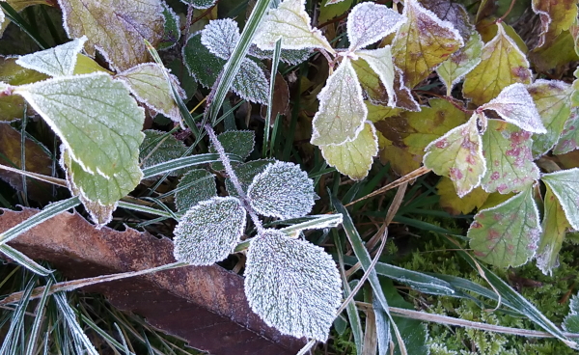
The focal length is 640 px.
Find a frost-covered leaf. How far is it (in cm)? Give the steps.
Pixel: (92, 121)
Edges: (41, 81), (140, 171)
Apparent size = sqrt((140 - 41)^2 + (171 - 81)^2) = 134 px
True size ≈ 5.2 cm
Depth = focal length * true size / apparent size = 640 * 5.2 / 134 = 24.8 cm
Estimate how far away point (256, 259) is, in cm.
30.3
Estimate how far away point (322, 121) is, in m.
0.296
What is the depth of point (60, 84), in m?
0.243
